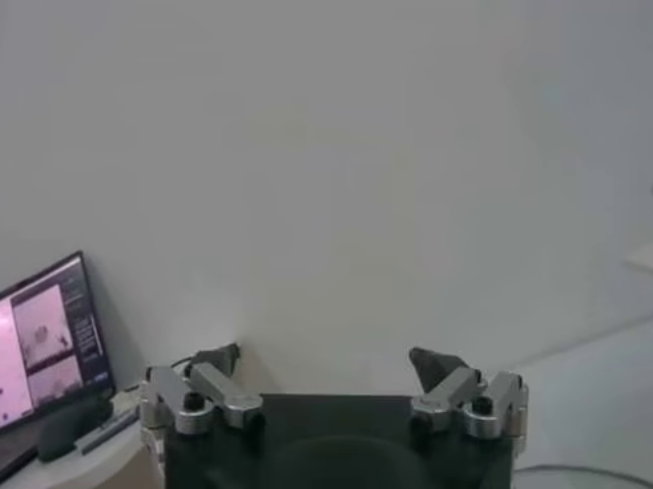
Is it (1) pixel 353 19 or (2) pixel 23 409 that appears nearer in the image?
(1) pixel 353 19

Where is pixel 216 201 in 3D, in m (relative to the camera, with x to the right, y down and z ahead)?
(-0.165, -0.064, 0.648)

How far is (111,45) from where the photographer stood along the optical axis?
2.141ft

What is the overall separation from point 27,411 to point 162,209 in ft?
1.274

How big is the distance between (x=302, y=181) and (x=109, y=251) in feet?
1.089

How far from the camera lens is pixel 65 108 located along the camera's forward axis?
673 mm

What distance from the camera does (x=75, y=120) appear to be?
67.2 cm

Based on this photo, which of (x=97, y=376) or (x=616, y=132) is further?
(x=97, y=376)

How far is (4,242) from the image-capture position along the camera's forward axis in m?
0.712

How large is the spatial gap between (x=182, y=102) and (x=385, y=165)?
1.022 feet

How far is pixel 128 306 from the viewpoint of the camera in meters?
0.686

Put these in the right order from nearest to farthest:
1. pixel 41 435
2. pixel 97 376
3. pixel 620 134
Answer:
pixel 41 435 < pixel 620 134 < pixel 97 376

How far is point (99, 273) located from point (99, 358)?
134mm

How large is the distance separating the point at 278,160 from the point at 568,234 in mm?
399

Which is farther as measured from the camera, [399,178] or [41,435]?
[399,178]

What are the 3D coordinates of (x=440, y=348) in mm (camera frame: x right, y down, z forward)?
(159, 145, 616)

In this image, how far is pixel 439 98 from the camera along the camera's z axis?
0.588 metres

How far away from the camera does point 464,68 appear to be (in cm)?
58.0

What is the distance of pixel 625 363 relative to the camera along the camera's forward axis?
49.7 centimetres

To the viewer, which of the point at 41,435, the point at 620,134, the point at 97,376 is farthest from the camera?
the point at 97,376

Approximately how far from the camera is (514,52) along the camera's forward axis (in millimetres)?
570

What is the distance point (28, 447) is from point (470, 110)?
0.687 m

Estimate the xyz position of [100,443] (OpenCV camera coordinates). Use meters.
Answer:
(-0.219, 0.192, 0.410)
